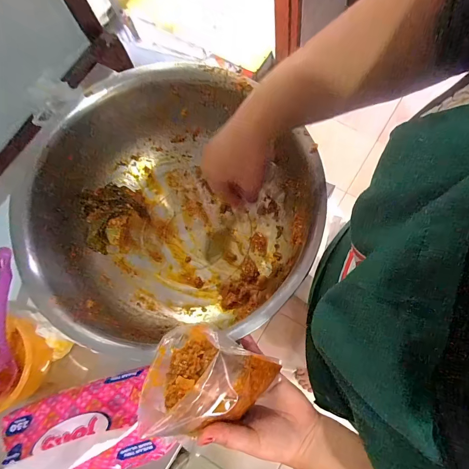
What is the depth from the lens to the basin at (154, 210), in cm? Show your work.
Edges: (9, 208), (326, 208)
True span across the line of sight: about 45.1 cm
Span in pixels = 326 - 9 = 317 px
Focal length: about 320 px
Distance = focal length * true span / span in pixels = 320 * 45.1 / 317 = 45.5 cm
